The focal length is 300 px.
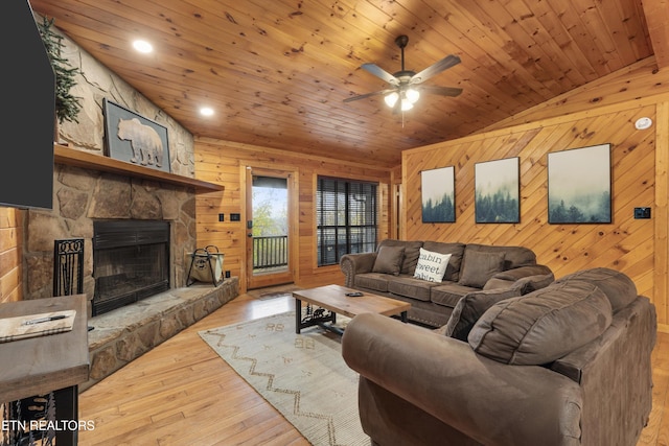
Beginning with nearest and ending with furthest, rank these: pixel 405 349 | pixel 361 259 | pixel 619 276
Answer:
pixel 405 349 < pixel 619 276 < pixel 361 259

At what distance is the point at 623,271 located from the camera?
127 inches

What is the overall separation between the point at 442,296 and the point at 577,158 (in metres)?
2.29

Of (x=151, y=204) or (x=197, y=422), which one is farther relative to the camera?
(x=151, y=204)

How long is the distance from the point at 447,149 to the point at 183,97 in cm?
364

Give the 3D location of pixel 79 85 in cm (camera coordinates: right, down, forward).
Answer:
(-208, -113, 246)

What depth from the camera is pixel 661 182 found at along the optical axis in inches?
119

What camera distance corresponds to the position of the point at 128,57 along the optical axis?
2695 mm

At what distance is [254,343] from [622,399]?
2.57 metres

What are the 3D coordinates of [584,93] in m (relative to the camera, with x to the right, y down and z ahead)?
(3.59, -1.86, 4.32)

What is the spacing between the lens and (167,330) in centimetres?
296

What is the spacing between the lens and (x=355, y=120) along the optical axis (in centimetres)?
453

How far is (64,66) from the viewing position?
2.28 meters

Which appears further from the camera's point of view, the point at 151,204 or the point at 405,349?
the point at 151,204

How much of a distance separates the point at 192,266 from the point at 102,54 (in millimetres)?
2520

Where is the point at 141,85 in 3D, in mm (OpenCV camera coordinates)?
(-2020, -1445, 3154)

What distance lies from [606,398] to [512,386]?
0.49m

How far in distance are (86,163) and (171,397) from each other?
1.82 meters

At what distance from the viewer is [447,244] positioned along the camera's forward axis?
3746 millimetres

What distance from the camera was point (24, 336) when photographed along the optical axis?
94 cm

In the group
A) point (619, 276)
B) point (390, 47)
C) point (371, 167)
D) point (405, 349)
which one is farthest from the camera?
point (371, 167)

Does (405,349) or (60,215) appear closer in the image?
(405,349)

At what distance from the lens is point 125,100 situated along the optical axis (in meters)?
3.03
